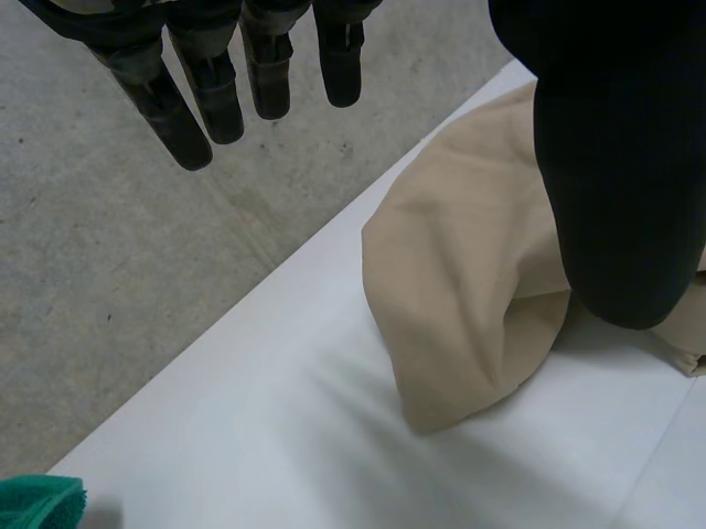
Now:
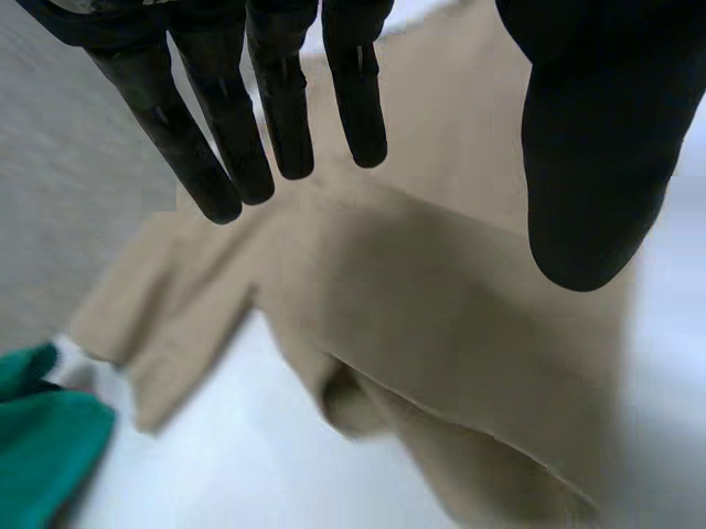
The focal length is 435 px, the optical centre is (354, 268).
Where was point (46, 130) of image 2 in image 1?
[145, 202]
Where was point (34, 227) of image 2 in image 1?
[101, 303]
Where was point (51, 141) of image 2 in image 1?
[146, 214]
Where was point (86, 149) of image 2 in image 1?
[179, 227]
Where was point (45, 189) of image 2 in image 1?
[125, 263]
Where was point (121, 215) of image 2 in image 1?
[196, 304]
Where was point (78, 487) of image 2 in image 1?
out of view
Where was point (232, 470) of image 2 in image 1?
out of view
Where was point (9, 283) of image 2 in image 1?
[55, 363]
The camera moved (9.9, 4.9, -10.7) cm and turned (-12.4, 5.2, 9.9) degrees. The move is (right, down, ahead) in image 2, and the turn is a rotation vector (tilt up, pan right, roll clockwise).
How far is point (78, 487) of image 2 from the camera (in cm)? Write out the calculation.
Match in image 1: out of view, so can't triangulate
Depth ≈ 35.1 cm
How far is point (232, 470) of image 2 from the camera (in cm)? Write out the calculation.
Match in image 1: out of view, so can't triangulate
Depth ≈ 27.2 cm
